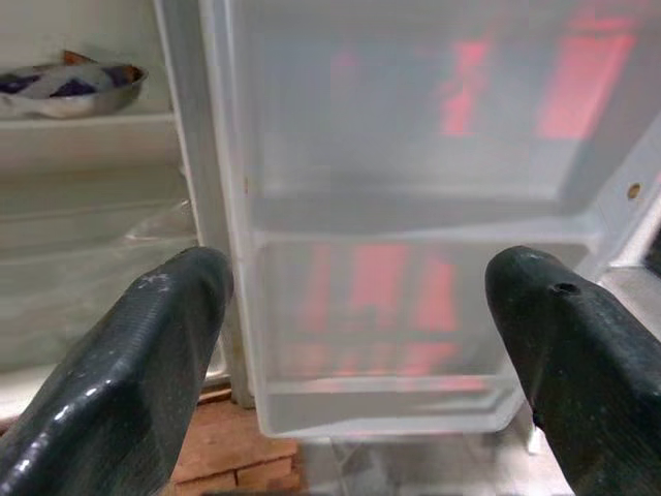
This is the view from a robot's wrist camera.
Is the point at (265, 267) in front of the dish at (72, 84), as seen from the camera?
Yes.
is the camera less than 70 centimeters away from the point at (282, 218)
Yes.
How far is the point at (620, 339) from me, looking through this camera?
6.2 centimeters.
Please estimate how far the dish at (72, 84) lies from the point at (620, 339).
54.8 centimeters.
